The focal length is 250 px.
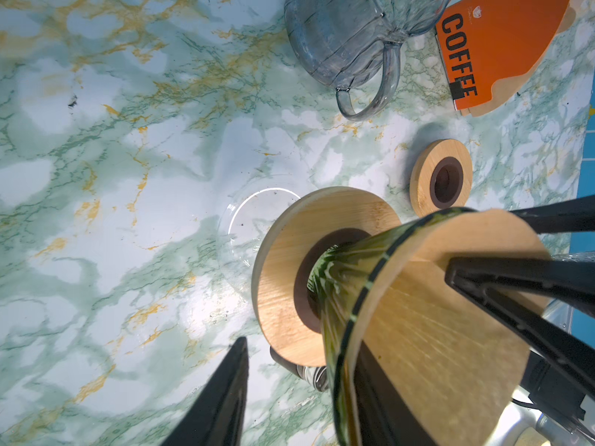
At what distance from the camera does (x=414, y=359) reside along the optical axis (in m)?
0.119

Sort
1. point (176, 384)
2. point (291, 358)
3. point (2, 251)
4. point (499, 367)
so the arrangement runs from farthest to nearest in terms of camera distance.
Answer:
point (176, 384), point (2, 251), point (291, 358), point (499, 367)

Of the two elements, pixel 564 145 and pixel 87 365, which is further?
pixel 564 145

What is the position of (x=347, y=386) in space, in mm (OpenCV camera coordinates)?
(13, 39, 67)

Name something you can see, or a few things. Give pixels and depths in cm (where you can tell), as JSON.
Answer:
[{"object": "orange packet", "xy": [497, 58], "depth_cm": 25.1}, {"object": "glass pitcher", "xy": [342, 46]}, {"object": "green glass dripper", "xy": [340, 278]}]

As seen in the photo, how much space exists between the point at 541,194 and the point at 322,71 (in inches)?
19.95

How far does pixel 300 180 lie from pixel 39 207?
0.203 m

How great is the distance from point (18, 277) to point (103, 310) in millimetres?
57

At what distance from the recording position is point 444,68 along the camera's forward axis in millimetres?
297

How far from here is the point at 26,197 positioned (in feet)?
0.561

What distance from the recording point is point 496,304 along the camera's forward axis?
105 millimetres

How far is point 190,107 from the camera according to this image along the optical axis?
197 millimetres

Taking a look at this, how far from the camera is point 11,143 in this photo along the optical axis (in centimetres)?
16.1

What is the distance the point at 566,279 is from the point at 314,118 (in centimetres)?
20.9

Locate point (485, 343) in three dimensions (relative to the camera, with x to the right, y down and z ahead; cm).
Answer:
(8.2, 4.9, 11.2)

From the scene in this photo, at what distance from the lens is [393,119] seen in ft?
0.927

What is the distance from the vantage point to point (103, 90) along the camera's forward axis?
6.80 inches

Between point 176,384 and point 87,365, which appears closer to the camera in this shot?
point 87,365
